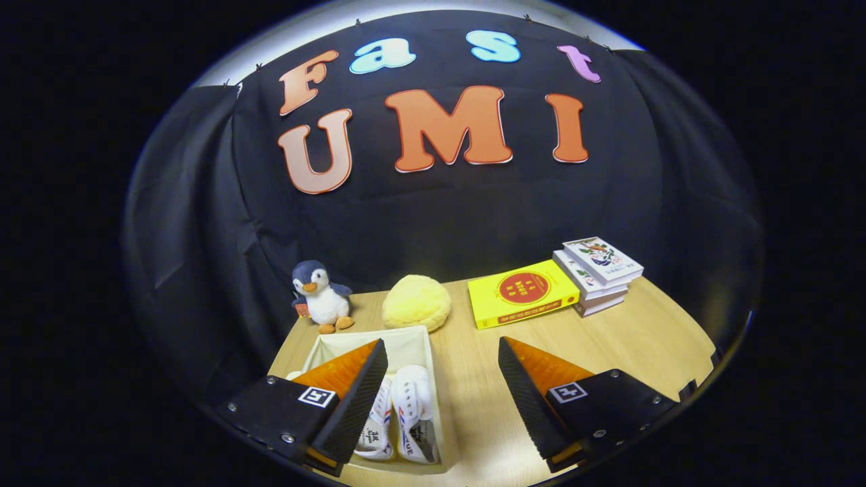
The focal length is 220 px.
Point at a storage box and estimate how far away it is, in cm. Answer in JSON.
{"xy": [407, 340], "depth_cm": 29.4}
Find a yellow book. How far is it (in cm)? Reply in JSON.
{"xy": [515, 295], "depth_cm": 49.5}
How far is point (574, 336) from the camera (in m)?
0.392
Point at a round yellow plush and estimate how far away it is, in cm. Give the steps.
Position in the image: (416, 305)
Endpoints: (384, 300), (450, 304)
Size in pixels = √((450 − 384)² + (304 − 300)²) = 66 px
True size ≈ 14.8 cm
Distance from the camera = focal length × true size / size in pixels = 220 × 14.8 / 66 = 49.3 cm
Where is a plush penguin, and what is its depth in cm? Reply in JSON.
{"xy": [323, 293], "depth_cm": 49.8}
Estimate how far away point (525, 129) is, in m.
0.542
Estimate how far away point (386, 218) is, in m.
0.680
